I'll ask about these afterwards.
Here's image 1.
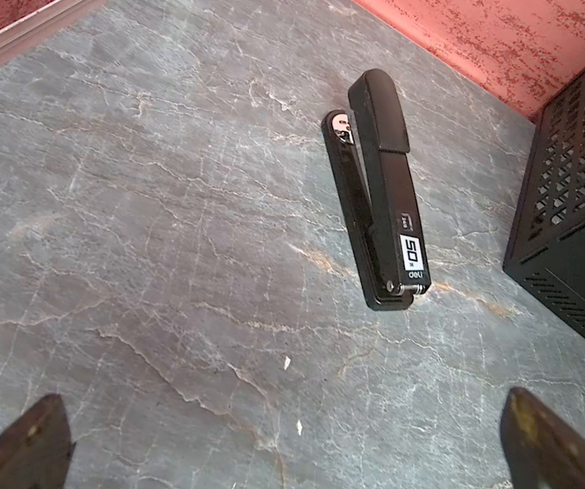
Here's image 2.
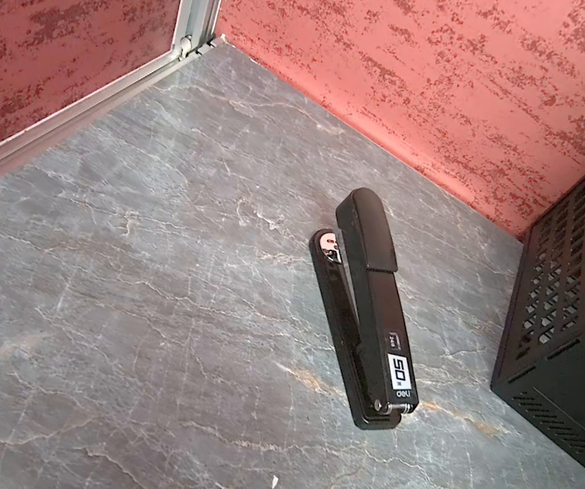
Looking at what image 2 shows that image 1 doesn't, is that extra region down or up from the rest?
up
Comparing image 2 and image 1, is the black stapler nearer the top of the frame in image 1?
yes
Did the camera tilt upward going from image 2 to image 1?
no
